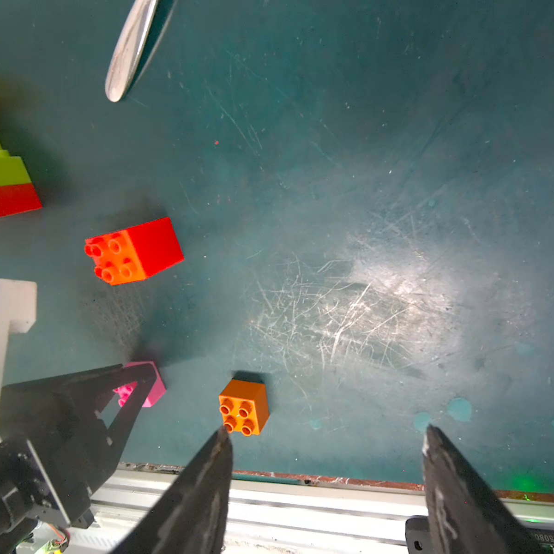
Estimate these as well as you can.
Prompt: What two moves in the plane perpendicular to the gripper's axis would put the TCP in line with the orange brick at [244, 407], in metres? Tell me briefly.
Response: You'd move 0.058m left and 0.106m down.

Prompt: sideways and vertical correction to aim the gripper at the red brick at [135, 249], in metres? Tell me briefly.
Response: Jog 0.124m left and 0.008m up.

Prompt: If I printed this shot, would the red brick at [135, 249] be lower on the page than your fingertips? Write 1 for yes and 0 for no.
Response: 0.

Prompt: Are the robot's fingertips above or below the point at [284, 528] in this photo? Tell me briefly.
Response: The robot's fingertips appear above the point at [284, 528] in the photo.

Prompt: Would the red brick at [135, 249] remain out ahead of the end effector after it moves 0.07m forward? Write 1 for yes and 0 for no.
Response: 1

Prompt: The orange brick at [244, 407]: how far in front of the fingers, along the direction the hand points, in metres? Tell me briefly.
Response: The orange brick at [244, 407] is 0.107m ahead.

